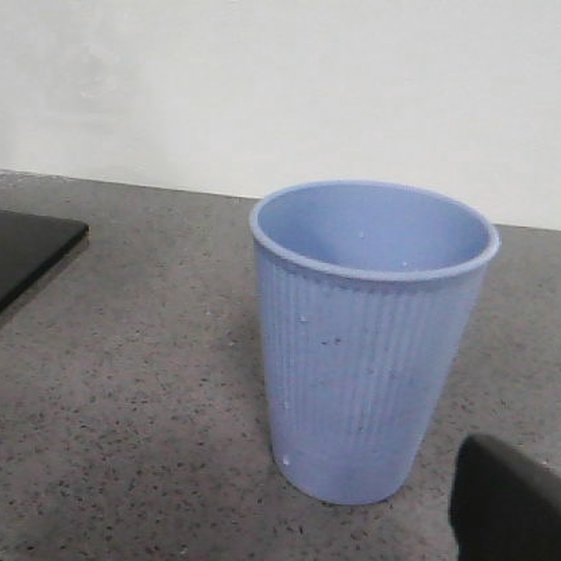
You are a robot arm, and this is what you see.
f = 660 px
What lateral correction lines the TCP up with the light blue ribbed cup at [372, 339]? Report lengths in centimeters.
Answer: 4.8 cm to the right
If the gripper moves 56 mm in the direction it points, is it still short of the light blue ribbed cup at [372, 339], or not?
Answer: yes
